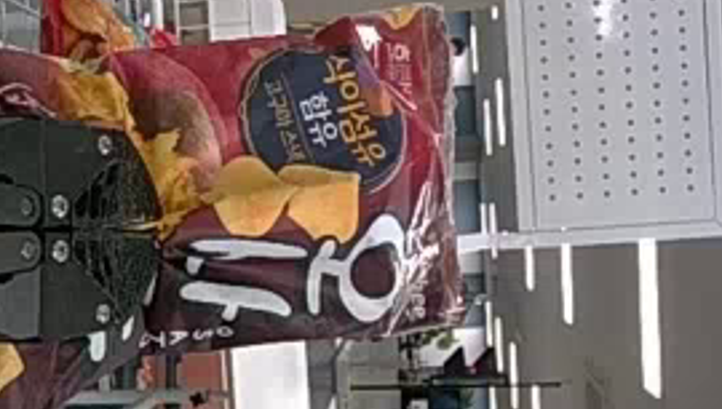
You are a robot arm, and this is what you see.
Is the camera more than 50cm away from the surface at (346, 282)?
No.
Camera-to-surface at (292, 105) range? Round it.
20cm.
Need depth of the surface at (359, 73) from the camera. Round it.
21cm.
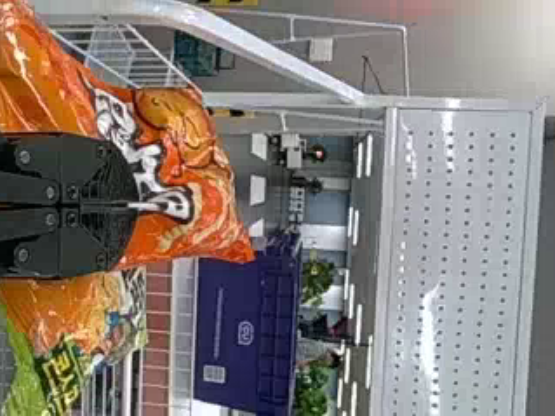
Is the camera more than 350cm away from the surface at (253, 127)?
No.
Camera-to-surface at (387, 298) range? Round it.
50cm.
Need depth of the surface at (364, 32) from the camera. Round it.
205cm.
